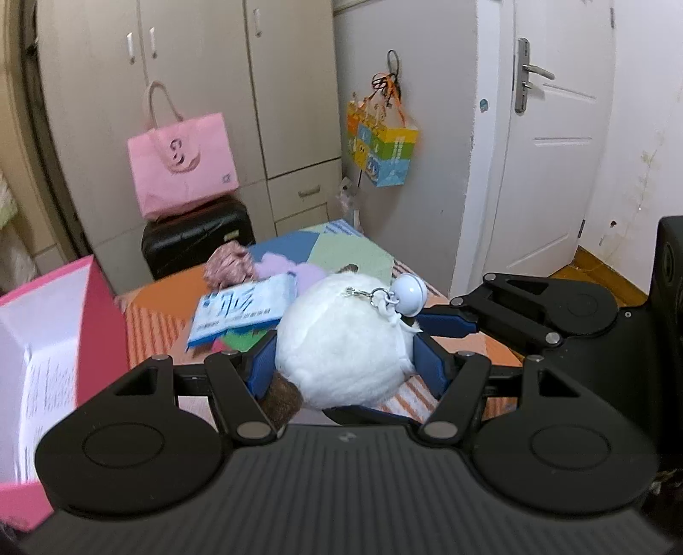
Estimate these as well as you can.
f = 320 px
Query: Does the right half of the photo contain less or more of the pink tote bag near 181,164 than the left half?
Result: Less
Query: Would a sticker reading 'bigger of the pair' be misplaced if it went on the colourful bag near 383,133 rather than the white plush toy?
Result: No
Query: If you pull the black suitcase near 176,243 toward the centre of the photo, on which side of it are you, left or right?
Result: Right
